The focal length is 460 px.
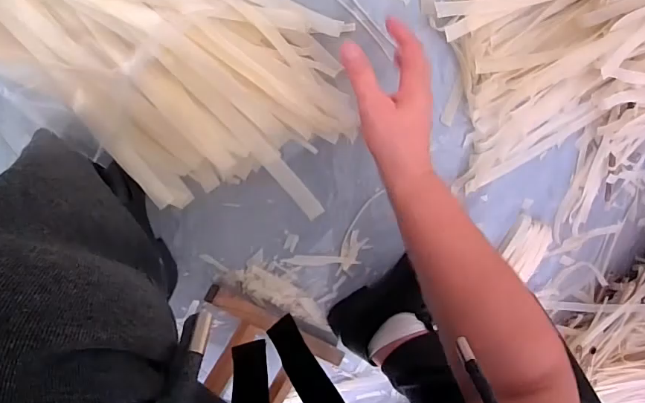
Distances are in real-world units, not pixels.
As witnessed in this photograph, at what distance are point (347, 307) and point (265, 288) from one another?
15.1cm

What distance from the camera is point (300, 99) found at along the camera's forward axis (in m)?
0.412

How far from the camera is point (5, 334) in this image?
11.4 cm

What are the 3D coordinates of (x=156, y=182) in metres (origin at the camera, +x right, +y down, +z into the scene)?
(-0.148, -0.016, 0.390)

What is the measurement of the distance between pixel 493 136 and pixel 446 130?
7.9 centimetres

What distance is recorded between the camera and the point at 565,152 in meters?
0.670

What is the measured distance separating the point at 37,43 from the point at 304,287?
18.36 inches

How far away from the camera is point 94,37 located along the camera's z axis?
32.4cm

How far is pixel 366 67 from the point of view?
369mm

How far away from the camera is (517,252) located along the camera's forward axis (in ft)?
2.394

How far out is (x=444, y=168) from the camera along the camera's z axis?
1.964 feet

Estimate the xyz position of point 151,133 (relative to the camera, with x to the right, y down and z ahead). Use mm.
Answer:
(-149, -59, 376)

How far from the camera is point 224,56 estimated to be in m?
0.373

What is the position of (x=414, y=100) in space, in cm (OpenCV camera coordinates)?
(8.0, -8.2, 37.7)

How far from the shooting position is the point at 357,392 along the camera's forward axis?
2.939 ft
